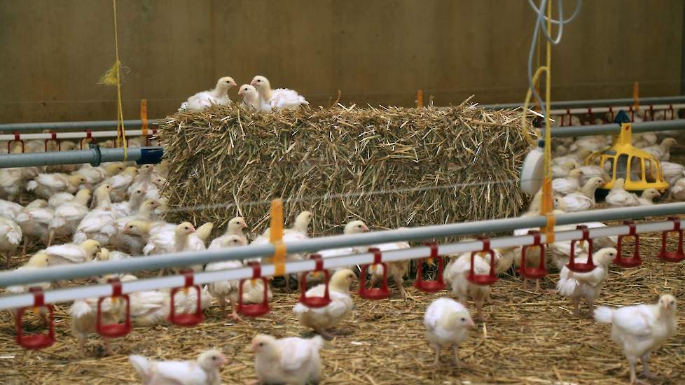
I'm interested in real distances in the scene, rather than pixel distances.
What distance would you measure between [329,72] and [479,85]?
198 centimetres

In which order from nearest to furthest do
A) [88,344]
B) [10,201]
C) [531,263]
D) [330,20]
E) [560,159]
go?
[88,344] < [531,263] < [10,201] < [560,159] < [330,20]

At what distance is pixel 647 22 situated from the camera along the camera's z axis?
11.4 metres

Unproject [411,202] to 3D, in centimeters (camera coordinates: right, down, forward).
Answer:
(46, 7, 583)

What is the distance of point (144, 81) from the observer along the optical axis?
943 cm

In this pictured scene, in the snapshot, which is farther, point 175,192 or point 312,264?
point 175,192

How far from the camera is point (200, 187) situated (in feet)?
19.4

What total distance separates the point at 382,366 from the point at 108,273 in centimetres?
153

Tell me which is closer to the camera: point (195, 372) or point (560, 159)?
point (195, 372)

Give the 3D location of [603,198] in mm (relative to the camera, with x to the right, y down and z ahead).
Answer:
(2355, 54, 7926)

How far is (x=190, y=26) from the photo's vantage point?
954 cm

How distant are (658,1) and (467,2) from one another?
2.78 meters

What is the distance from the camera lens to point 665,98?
10188mm

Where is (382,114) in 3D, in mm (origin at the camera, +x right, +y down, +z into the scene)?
(271, -525, 5898)

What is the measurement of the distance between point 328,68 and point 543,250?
627 centimetres

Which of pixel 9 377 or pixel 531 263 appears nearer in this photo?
pixel 9 377

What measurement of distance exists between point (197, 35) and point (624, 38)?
217 inches

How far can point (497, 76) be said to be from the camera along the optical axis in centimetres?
1093

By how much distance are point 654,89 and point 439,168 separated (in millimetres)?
6736

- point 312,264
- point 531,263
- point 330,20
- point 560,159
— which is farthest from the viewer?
point 330,20

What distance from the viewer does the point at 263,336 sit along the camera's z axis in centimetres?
392

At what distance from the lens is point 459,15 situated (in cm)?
1055

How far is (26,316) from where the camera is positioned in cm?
511
